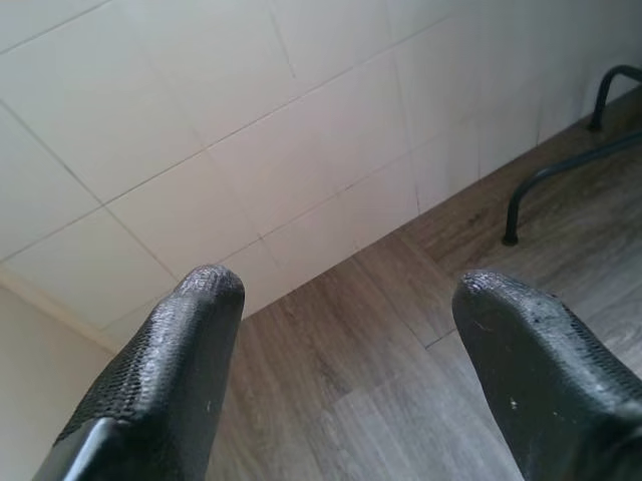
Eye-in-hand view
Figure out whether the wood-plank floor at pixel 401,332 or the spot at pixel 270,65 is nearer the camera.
The spot at pixel 270,65, by the look of it.
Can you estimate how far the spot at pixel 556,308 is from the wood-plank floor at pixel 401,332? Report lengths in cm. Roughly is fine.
roughly 86 centimetres
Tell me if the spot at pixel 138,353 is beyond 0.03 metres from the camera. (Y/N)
Y
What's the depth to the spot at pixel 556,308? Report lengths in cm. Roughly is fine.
7 centimetres.
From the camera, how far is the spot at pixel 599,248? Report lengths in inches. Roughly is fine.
Maybe 35 inches.
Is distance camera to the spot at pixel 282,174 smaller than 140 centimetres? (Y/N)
Y
